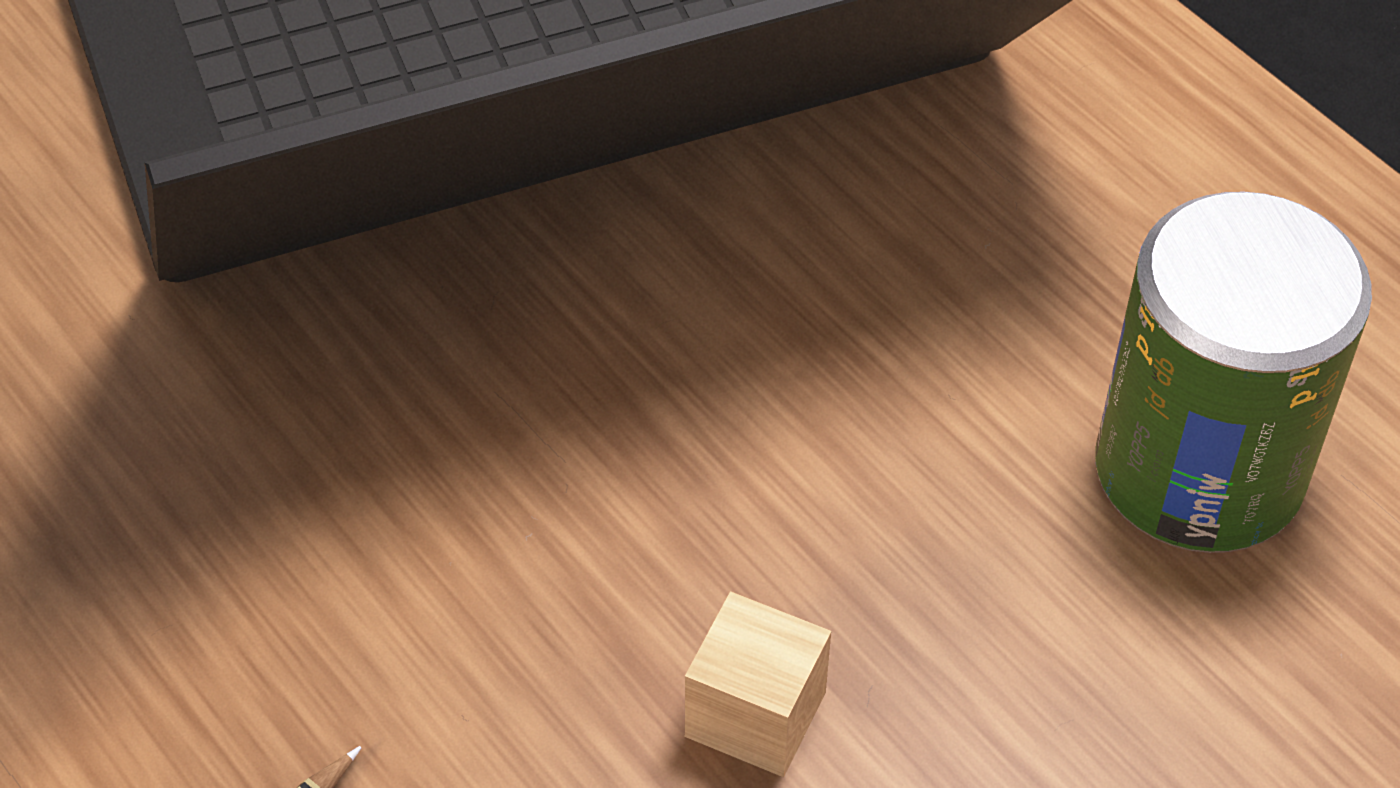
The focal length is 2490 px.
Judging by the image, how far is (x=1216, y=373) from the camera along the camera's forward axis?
774mm

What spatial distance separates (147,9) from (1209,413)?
1.515 ft

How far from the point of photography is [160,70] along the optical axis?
3.193 feet

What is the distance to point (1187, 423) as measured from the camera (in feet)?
2.622

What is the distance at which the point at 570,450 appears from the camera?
2.884 ft

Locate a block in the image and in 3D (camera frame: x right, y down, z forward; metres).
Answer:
[756, 683], at (0.018, 0.091, 0.778)

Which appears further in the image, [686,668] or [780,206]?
[780,206]

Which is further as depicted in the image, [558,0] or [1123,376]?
[558,0]

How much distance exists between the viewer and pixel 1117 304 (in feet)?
3.019

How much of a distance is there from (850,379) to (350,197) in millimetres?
191

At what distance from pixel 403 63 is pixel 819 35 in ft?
0.752

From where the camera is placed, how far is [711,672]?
780 mm

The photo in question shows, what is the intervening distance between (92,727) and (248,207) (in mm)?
177

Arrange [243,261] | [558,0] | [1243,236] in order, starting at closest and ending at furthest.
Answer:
1. [1243,236]
2. [243,261]
3. [558,0]

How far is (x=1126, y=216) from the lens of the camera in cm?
94.6

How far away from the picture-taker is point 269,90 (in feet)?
3.168

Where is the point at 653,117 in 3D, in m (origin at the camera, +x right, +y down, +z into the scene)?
(-0.016, -0.098, 0.882)

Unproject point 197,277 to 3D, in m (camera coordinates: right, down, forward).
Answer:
(-0.186, -0.043, 0.923)
